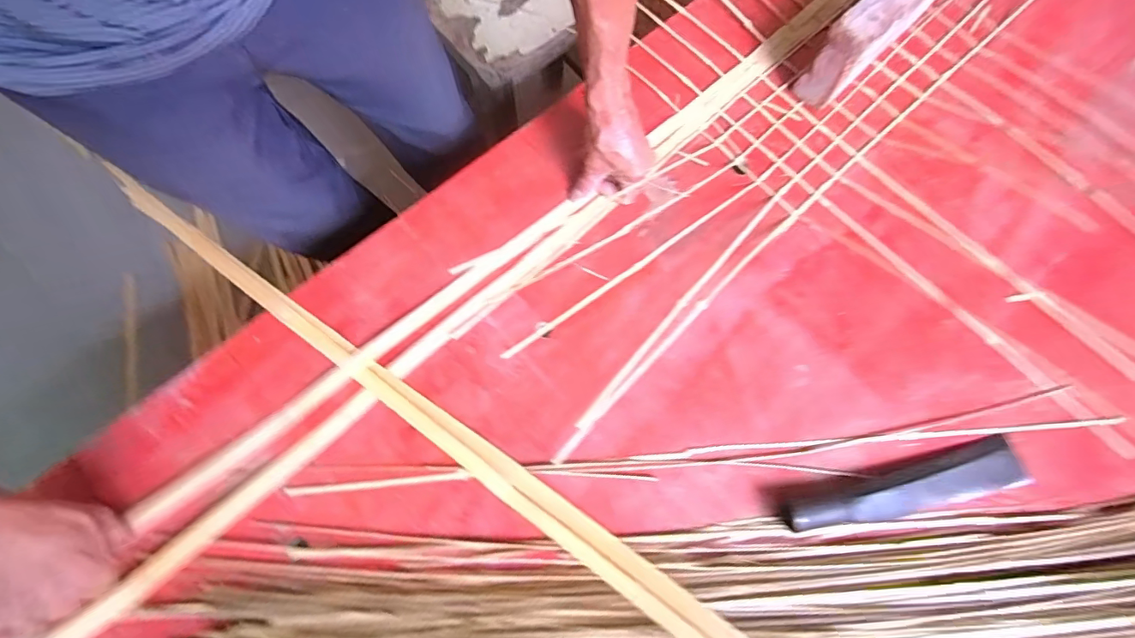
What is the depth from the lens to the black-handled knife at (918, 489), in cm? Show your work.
Edges: (783, 522), (1017, 455)
Actual span across the view: about 24.9 cm
Apparent span = sqrt((1017 - 783)^2 + (522 - 455)^2) = 243 px
Focal length: about 480 px
Depth = focal length * actual span / apparent span = 480 * 24.9 / 243 = 49.2 cm
